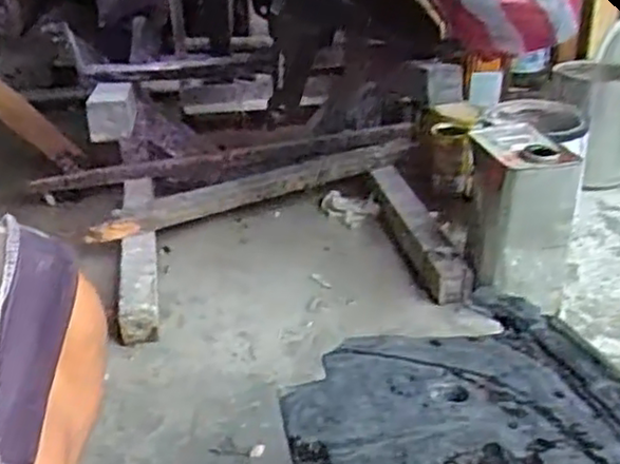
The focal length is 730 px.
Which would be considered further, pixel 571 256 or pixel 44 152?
pixel 44 152

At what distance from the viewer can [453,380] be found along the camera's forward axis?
56.5 centimetres

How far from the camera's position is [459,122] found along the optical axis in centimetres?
134.7

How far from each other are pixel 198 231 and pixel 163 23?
627mm

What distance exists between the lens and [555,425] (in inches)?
20.79

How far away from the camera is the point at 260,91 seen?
1586 millimetres

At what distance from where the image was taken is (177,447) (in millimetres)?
824

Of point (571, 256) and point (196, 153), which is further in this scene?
point (196, 153)

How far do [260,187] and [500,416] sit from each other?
2.723 feet

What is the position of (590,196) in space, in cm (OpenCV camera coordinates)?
(51.6, -6.5, 134.6)

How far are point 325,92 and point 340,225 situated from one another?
1.367 feet

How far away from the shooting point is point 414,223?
1177 mm

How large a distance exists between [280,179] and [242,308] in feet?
1.10

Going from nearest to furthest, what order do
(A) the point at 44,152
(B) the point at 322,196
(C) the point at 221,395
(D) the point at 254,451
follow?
(D) the point at 254,451 → (C) the point at 221,395 → (B) the point at 322,196 → (A) the point at 44,152

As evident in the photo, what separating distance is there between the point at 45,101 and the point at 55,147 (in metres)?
0.38

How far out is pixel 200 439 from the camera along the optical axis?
0.83 meters

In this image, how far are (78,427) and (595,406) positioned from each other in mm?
374

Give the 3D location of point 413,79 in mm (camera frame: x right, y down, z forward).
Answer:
(191, -281, 1349)

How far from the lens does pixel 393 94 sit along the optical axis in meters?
1.38

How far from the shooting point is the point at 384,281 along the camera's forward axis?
111.1 cm

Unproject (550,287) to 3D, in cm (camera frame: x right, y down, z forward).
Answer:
(33.4, 7.7, 101.5)

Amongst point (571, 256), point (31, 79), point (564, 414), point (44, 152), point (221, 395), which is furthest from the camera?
point (31, 79)

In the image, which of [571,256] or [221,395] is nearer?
[221,395]
